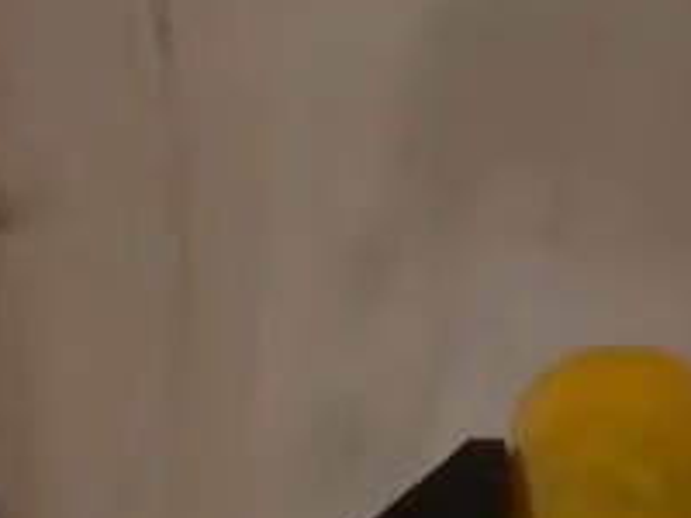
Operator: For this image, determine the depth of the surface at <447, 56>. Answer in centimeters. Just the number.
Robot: 14.2
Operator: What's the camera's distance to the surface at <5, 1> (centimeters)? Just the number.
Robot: 15.1
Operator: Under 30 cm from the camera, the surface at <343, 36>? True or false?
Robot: True.
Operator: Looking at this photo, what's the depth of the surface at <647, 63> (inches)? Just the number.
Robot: 5.4
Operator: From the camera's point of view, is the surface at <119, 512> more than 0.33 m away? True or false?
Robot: False.
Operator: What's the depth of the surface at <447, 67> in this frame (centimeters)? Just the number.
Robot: 14.3
